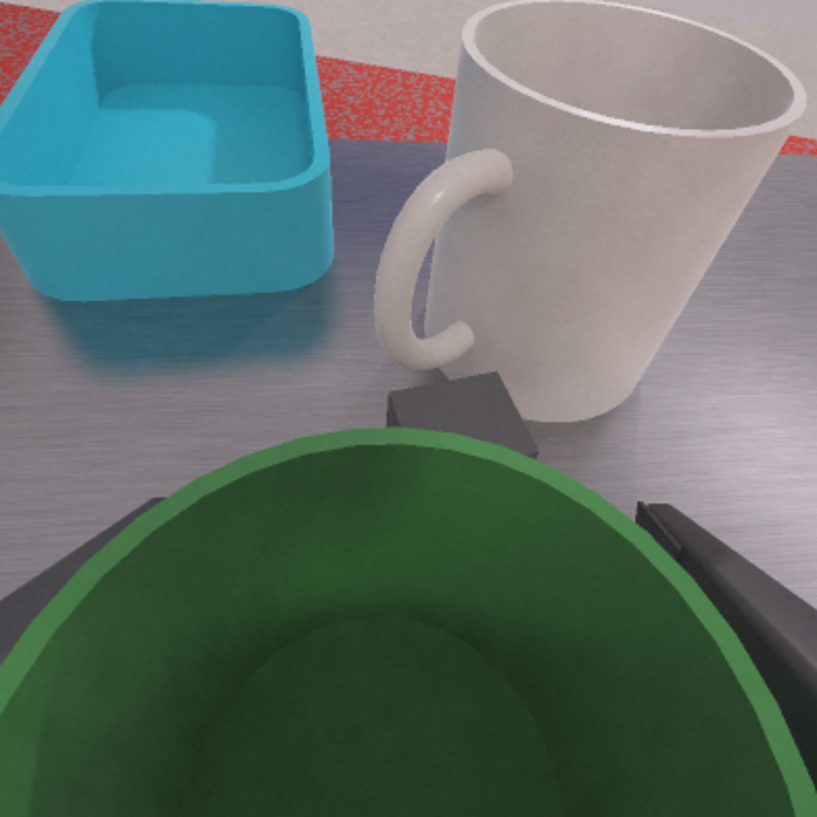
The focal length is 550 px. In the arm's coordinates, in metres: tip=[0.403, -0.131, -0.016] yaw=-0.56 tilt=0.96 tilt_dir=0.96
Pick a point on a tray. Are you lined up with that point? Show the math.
Tray: pixel (164, 126)
Spot straight below the gripper: (402, 579)
Gap right in the image ≈ -0.135 m
Gap up in the image ≈ 0.239 m
Image right, in the arm's axes = (cos(yaw), sin(yaw)) = (cos(-0.56), sin(-0.56)) = (0.847, -0.531)
Image up, in the arm's axes = (-sin(yaw), cos(yaw)) = (0.531, 0.847)
Move = gap right × image right + gap up × image up = -0.135 × (0.847, -0.531) + 0.239 × (0.531, 0.847) = (0.013, 0.274) m
Target = tip + move = (0.403, -0.131) + (0.013, 0.274) = (0.416, 0.143) m
Length of the move = √(0.013² + 0.274²) = 0.274 m
Lined up (within 0.02 m)? 0.274 ≥ 0.02, so no
